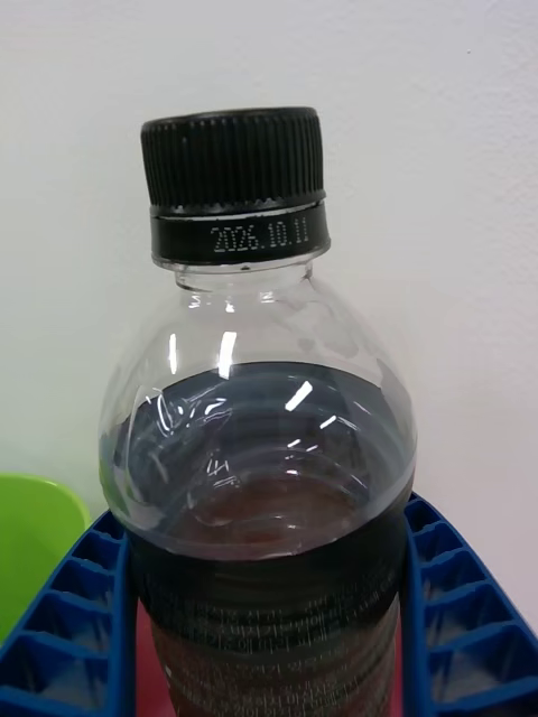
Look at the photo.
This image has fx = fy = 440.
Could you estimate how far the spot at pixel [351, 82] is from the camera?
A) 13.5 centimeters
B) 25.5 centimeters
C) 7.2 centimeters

B)

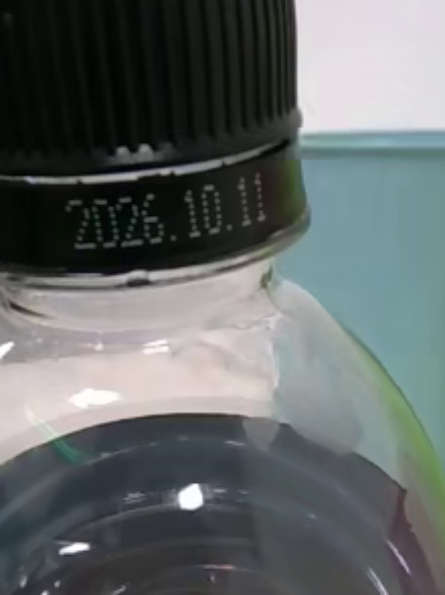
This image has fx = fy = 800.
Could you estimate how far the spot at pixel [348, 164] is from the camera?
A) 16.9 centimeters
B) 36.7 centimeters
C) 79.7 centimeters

B)

